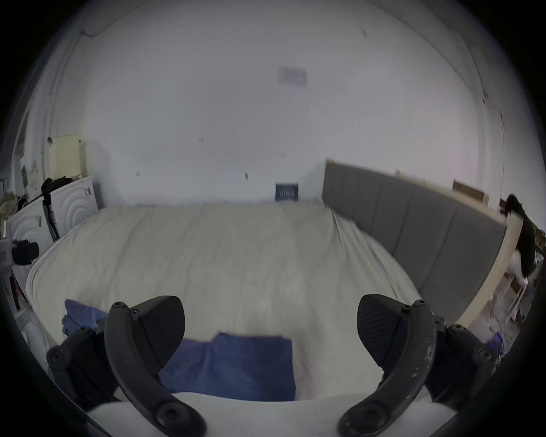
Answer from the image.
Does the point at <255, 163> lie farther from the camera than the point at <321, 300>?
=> Yes
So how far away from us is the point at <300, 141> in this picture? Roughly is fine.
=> From where the picture was taken, the point at <300, 141> is about 43 inches away.
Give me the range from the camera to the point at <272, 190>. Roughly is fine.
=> Along the camera's viewing axis, the point at <272, 190> is 48 inches out.
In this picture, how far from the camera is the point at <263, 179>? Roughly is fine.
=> The point at <263, 179> appears at a camera distance of 47 inches.
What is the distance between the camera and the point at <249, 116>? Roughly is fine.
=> The distance between the camera and the point at <249, 116> comes out to 39 inches.
